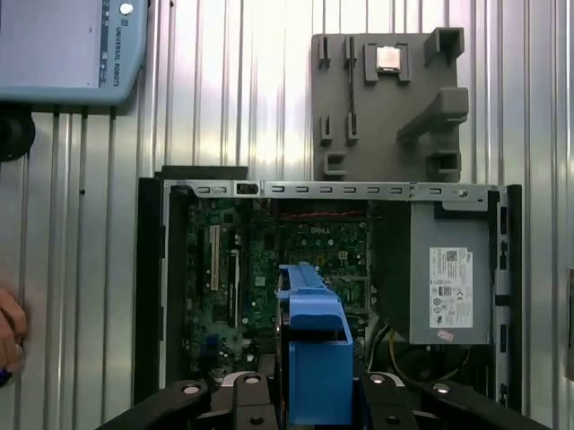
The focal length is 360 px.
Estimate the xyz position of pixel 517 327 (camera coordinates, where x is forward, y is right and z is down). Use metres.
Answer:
(0.331, 0.219, 0.101)

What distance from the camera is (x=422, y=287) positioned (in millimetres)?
344

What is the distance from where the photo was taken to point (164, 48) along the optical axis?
1.660ft

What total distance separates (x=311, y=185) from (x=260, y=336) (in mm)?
248

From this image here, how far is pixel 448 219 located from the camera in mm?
345

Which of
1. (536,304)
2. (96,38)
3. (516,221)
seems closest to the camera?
(516,221)

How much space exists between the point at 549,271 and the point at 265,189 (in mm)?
447

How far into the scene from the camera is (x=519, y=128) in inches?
20.11

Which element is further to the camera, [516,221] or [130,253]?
[130,253]

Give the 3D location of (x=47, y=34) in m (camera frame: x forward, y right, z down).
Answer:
(0.470, -0.319, -0.249)

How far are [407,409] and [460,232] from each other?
0.289 meters

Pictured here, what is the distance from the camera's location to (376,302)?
0.456 meters

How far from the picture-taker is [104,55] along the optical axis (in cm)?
46.9

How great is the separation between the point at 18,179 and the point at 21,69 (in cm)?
14.9

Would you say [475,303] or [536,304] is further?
[536,304]

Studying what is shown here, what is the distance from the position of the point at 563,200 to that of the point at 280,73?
1.470ft

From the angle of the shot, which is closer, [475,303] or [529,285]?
[475,303]

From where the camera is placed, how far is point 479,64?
513 millimetres

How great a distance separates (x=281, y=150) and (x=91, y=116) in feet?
0.896

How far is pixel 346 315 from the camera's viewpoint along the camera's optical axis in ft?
1.580

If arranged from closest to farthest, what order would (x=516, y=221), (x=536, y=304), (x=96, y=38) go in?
(x=516, y=221), (x=96, y=38), (x=536, y=304)

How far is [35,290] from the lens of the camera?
1.621 ft

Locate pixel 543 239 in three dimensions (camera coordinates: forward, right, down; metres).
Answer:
(0.506, 0.372, 0.028)
